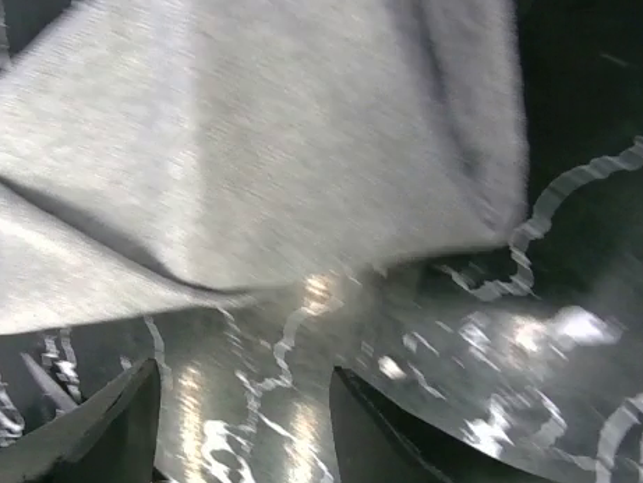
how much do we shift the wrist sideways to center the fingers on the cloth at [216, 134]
Left 0.6 centimeters.
